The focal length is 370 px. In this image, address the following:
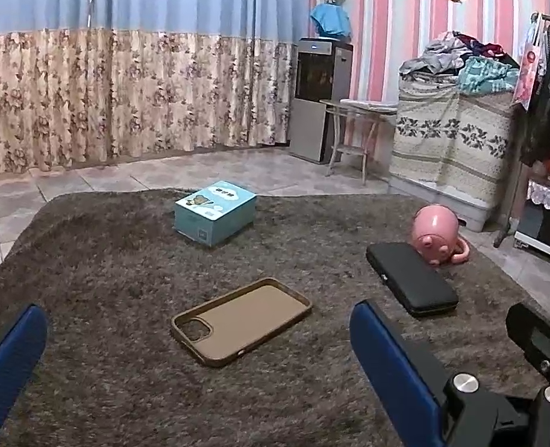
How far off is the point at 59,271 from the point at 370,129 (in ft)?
9.280

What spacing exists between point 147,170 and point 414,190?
178.1cm

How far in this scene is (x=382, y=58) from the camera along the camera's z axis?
9.035 feet

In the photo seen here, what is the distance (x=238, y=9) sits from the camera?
8.501ft

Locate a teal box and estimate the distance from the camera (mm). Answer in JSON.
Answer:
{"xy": [215, 213], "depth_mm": 505}

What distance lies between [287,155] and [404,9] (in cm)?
160.6

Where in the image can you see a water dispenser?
(320,99)

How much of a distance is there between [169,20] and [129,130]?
2.786 ft

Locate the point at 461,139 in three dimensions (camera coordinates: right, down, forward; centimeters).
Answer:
(115.3, -47.4, 202.0)

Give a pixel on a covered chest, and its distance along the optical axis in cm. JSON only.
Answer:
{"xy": [452, 144], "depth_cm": 206.5}

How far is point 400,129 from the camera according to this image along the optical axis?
2319mm

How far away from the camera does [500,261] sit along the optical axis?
1790 mm

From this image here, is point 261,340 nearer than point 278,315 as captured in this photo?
Yes

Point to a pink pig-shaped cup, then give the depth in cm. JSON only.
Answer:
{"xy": [437, 235], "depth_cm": 52.2}

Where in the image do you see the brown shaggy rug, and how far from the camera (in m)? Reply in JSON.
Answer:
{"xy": [136, 421], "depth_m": 0.244}

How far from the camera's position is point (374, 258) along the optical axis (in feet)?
1.694

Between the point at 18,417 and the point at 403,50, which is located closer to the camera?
the point at 18,417

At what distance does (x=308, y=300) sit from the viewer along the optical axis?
417mm

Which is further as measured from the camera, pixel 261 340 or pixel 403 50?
pixel 403 50

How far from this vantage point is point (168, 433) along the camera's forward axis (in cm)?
24.2

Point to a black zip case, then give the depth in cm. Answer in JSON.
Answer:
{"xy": [411, 278], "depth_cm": 47.2}

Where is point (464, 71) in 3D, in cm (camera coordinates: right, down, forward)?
(118.8, -86.3, 190.5)

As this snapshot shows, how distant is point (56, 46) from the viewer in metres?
1.815
